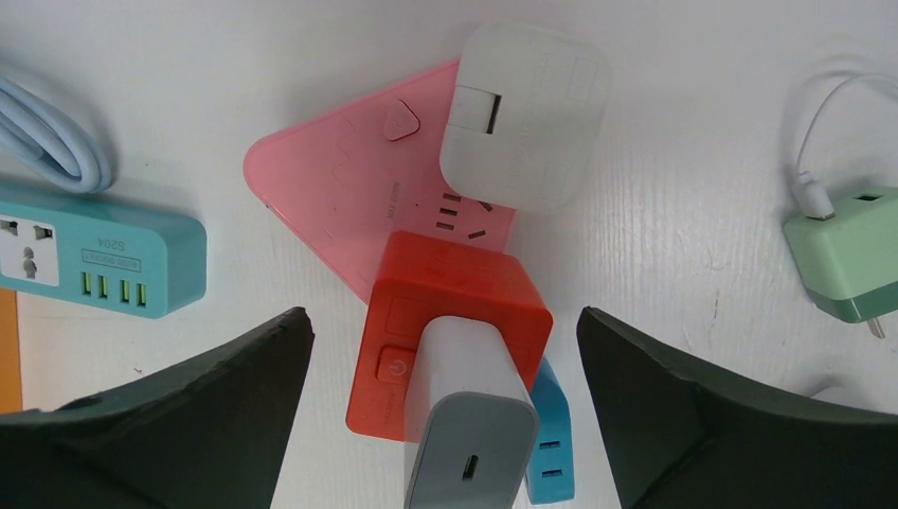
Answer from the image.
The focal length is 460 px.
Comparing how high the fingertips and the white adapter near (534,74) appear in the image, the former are lower.
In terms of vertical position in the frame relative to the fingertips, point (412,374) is further down.
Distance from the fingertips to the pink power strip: 3.2 in.
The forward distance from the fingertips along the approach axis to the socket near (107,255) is 2.6 in.
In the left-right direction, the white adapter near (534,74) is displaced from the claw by 1.3 in to the right.
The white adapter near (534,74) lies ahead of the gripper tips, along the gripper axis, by 2.9 in.
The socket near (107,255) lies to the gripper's left.
